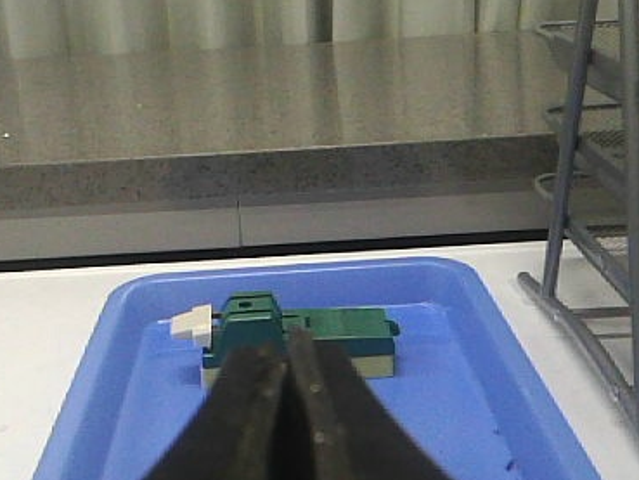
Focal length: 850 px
<question>Next, the distance between the spot at pixel (56, 408) and the green block near (348, 324). [centimetres] Format: JSON</question>
<answer>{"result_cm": 19.0}</answer>
<question>depth of the spot at pixel (348, 316)
[centimetres] Format: JSON</question>
<answer>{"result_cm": 55.4}</answer>
<question>What depth does the camera see the green block near (348, 324) at? [centimetres] Format: JSON</question>
<answer>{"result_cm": 54.4}</answer>
<question>What distance separates the spot at pixel (56, 408) from the camera? [centimetres] Format: JSON</question>
<answer>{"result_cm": 52.8}</answer>
<question>Given the spot at pixel (388, 432) and the spot at pixel (309, 265), return the one closer to the camera. Format: JSON</question>
<answer>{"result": "spot at pixel (388, 432)"}</answer>
<question>camera to the spot at pixel (380, 25) distance pls
[centimetres] Format: JSON</question>
<answer>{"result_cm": 125.3}</answer>
